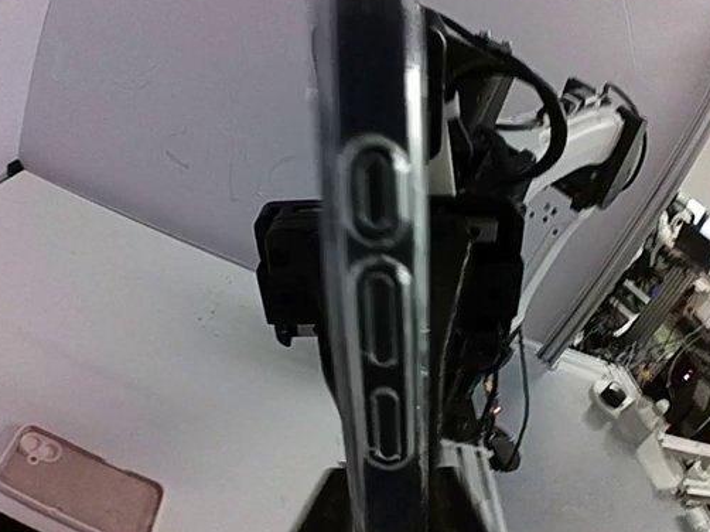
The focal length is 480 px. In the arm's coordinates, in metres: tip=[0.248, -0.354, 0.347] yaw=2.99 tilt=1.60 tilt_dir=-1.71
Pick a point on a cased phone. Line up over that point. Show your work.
Cased phone: at (374, 265)
Going straight down, the gripper lands: below the image
Error right in the image ≈ -0.025 m
Error up in the image ≈ -0.007 m, ignoring height (the point only appears above the landing spot because of the viewpoint)
Image right, in the arm's axes = (cos(yaw), sin(yaw)) = (cos(2.99), sin(2.99)) = (-0.989, 0.151)
Image up, in the arm's axes = (-sin(yaw), cos(yaw)) = (-0.151, -0.989)
Move = error right × image right + error up × image up = -0.025 × (-0.989, 0.151) + (-0.007) × (-0.151, -0.989) = (0.026, 0.003) m
Goal = tip + move = (0.248, -0.354) + (0.026, 0.003) = (0.274, -0.351) m
Distance to move = √(0.026² + 0.003²) = 0.026 m
Lined up to begin with (within 0.02 m)? 0.026 ≥ 0.02, so no
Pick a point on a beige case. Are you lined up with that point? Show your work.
Beige case: at (77, 505)
Going straight down, the gripper lands: below the image
Error right in the image ≈ -0.148 m
Error up in the image ≈ 0.125 m
Image right, in the arm's axes = (cos(yaw), sin(yaw)) = (cos(2.99), sin(2.99)) = (-0.989, 0.151)
Image up, in the arm's axes = (-sin(yaw), cos(yaw)) = (-0.151, -0.989)
Move = error right × image right + error up × image up = -0.148 × (-0.989, 0.151) + 0.125 × (-0.151, -0.989) = (0.127, -0.146) m
Goal = tip + move = (0.248, -0.354) + (0.127, -0.146) = (0.375, -0.500) m
Distance to move = √(0.127² + (-0.146)²) = 0.194 m
Lined up (within 0.02 m)? 0.194 ≥ 0.02, so no
